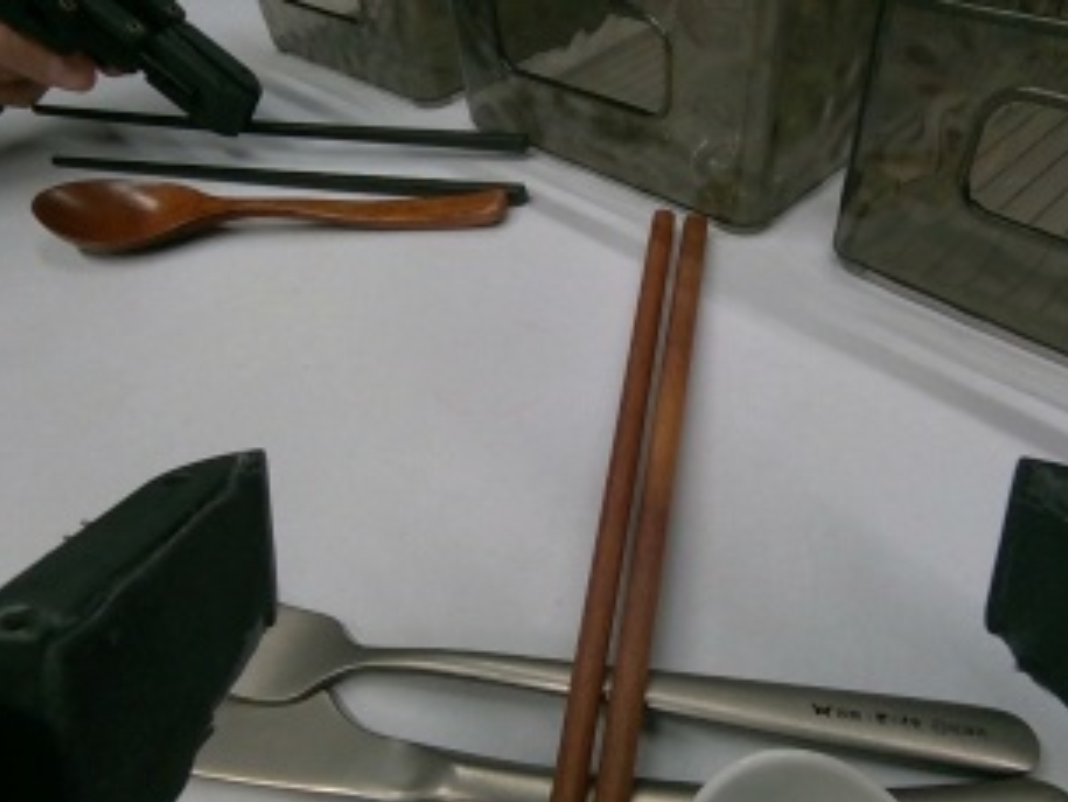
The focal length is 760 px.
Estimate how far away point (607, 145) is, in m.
0.268
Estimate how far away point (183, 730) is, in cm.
7.0
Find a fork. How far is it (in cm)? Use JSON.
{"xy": [943, 733], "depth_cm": 13.4}
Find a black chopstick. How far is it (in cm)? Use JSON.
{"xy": [488, 141], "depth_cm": 30.2}
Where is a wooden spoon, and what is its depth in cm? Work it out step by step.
Pixel: (113, 218)
Endpoints: (36, 215), (502, 215)
Span in pixels = 502 - 36 = 466 px
Actual span ~ 17.8 cm
Depth = focal length * actual span / span in pixels = 760 * 17.8 / 466 = 29.0 cm
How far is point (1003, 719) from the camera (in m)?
0.134
